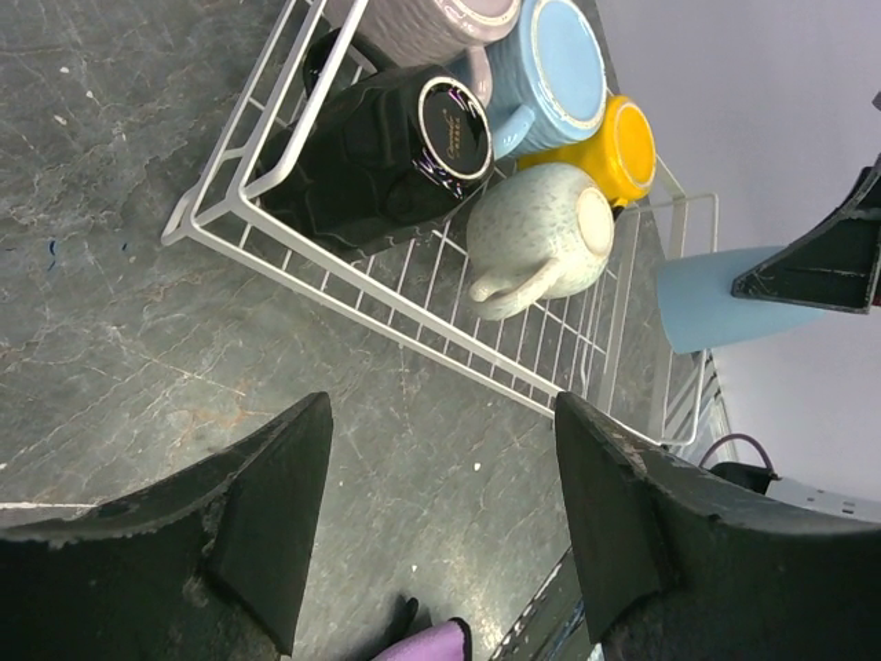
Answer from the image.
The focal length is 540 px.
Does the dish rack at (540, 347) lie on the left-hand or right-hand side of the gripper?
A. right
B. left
A

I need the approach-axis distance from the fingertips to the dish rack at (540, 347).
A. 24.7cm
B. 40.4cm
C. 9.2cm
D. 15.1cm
A

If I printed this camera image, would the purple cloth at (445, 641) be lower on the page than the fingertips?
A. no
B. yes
B

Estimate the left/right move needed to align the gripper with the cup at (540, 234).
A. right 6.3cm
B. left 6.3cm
A

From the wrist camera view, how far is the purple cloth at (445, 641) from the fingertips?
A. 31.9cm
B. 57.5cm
A

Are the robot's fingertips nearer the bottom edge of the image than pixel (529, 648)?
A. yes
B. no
B

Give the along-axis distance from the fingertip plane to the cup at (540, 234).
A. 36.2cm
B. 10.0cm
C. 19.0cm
C

